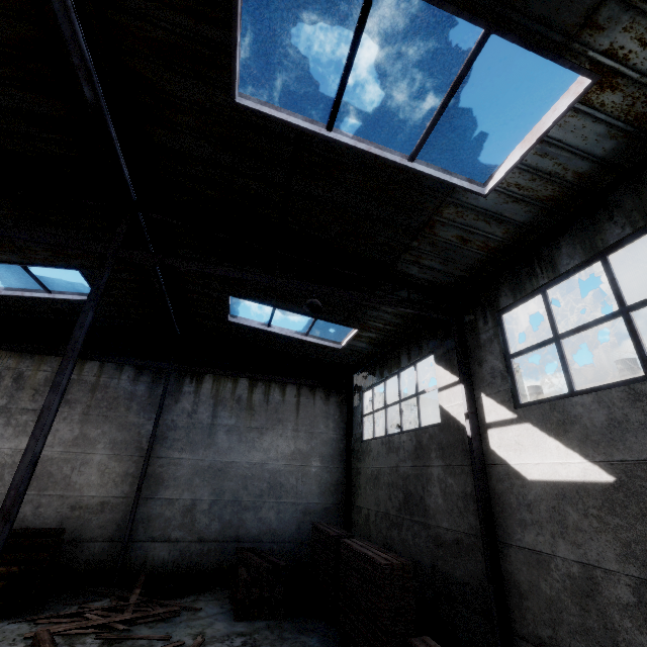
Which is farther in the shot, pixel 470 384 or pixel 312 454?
pixel 312 454

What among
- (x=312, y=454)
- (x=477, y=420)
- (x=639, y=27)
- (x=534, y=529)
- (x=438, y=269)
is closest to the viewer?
(x=639, y=27)

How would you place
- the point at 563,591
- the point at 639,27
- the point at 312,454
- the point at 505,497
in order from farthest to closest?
the point at 312,454, the point at 505,497, the point at 563,591, the point at 639,27

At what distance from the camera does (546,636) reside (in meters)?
5.01

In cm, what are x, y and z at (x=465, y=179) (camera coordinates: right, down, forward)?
(247, -251, 564)

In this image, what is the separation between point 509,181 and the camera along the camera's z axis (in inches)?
212

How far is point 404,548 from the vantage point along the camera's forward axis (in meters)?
9.05

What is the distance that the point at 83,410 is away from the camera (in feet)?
39.8

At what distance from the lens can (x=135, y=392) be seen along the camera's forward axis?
12.8m

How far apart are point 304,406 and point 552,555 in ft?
33.8

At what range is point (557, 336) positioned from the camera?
18.6 feet

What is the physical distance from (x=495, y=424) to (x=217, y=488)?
10320 millimetres

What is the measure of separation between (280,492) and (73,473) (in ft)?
24.1

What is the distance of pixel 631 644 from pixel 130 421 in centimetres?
1399

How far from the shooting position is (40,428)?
4.91 metres

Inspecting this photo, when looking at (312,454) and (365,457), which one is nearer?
(365,457)

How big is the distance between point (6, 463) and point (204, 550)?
24.0 feet

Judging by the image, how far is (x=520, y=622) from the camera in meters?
5.46

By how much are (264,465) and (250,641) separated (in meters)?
5.88

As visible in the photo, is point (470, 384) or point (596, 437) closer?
point (596, 437)

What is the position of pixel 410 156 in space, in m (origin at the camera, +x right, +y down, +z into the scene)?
(1.44, -2.75, 5.32)

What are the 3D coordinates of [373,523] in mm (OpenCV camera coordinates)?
(1715, 6842, 11086)

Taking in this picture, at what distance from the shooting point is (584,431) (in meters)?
4.93
